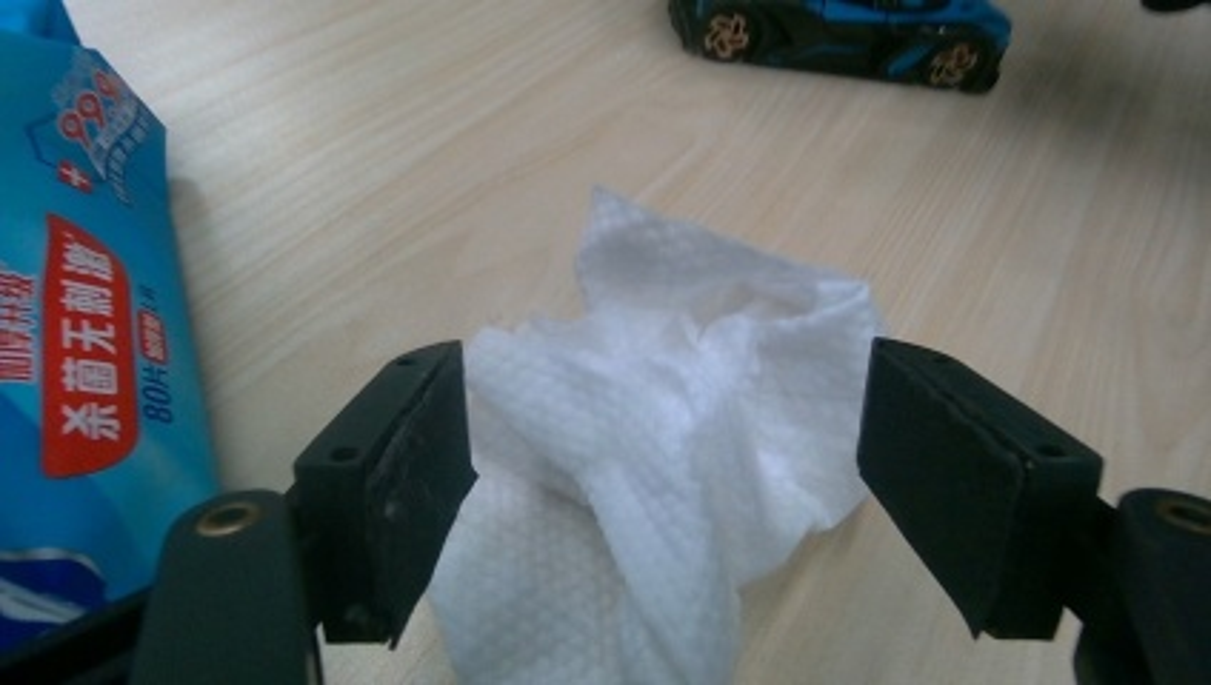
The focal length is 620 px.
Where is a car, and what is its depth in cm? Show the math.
Position in the image: (909, 41)
Endpoints: (684, 47), (1006, 47)
Size in pixels = 1006 - 684 = 322 px
Actual size ≈ 12.3 cm
Distance = focal length · actual size / size in pixels = 620 · 12.3 / 322 = 23.7 cm
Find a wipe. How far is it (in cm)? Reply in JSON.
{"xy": [107, 466], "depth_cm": 10.5}
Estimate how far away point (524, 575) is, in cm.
11.3
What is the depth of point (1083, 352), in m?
0.18
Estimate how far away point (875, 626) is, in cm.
13.5
